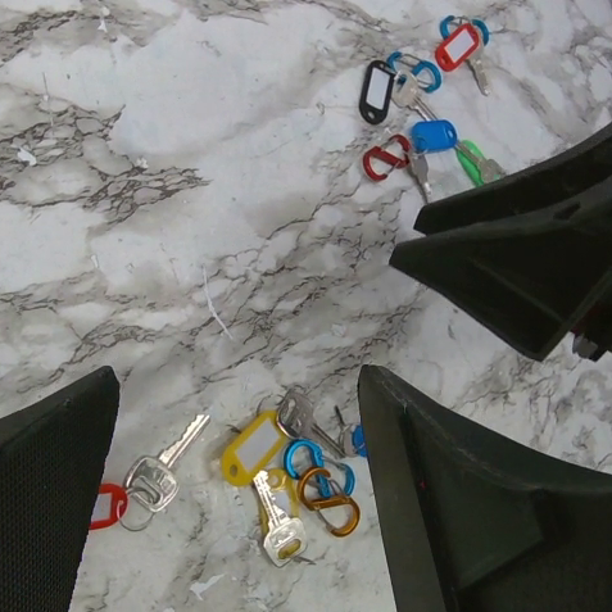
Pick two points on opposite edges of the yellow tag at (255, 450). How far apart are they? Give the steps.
Real span ≈ 2.2 cm
Edge pixels: (239, 434), (268, 463)
Apparent span = √((268 - 239)² + (463 - 434)²) = 41 px
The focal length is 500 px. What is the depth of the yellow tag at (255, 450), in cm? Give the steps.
Depth = focal length · real span / apparent span = 500 · 2.2 / 41 = 26.8 cm
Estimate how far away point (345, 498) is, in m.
0.284
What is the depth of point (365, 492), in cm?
30.1
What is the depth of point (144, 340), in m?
0.250
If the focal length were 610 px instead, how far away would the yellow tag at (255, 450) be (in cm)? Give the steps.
Depth = focal length · real span / apparent span = 610 · 2.2 / 41 = 32.7 cm
